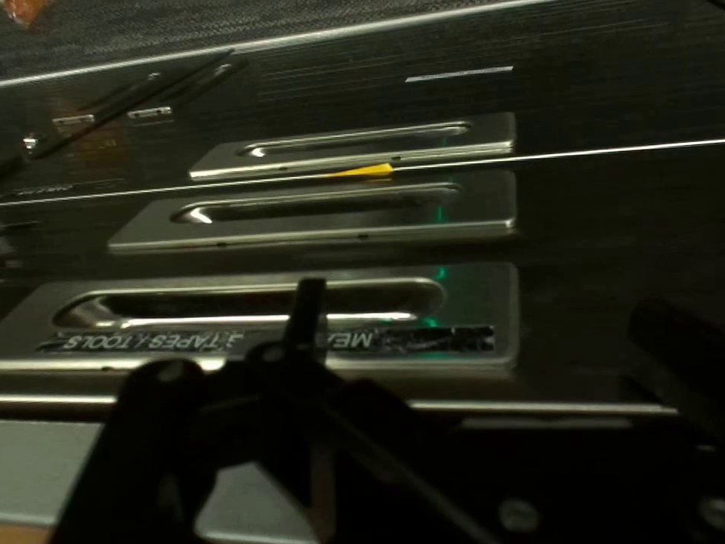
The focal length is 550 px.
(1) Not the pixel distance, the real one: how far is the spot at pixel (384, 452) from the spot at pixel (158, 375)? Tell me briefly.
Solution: Straight line: 4.9 cm.
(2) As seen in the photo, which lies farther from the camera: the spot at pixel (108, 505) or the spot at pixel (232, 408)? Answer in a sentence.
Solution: I'd go with the spot at pixel (232, 408).
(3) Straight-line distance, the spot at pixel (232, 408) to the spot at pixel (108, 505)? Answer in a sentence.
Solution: I'd say 3.6 cm.
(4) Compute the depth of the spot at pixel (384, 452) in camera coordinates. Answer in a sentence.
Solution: It's 8.0 cm away.
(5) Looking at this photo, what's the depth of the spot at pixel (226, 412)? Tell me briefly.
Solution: About 11.2 cm from the camera.
